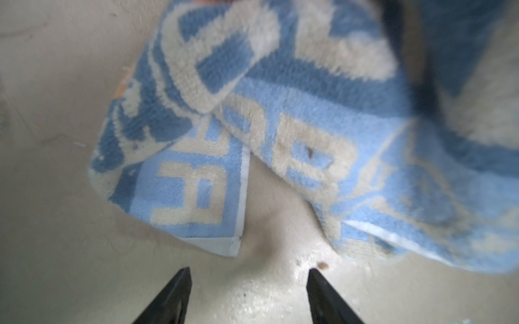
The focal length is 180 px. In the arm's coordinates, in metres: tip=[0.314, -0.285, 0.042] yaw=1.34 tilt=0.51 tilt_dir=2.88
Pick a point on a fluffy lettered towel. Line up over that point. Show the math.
Fluffy lettered towel: at (368, 96)
Going straight down, the gripper lands at: (246, 238)
Offset right in the image ≈ 0.036 m
Offset up in the image ≈ 0.066 m
Image right, in the arm's axes = (cos(yaw), sin(yaw)) = (cos(1.34), sin(1.34)) = (0.229, 0.973)
Image up, in the arm's axes = (-sin(yaw), cos(yaw)) = (-0.973, 0.229)
Move = offset right * image right + offset up * image up = 0.036 * (0.229, 0.973) + 0.066 * (-0.973, 0.229) = (-0.056, 0.050) m
Target = tip + move = (0.314, -0.285) + (-0.056, 0.050) = (0.258, -0.235) m
Distance to move = sqrt((-0.056)^2 + 0.050^2) = 0.075 m
Lined up already (within 0.02 m)? 0.075 >= 0.02, so no
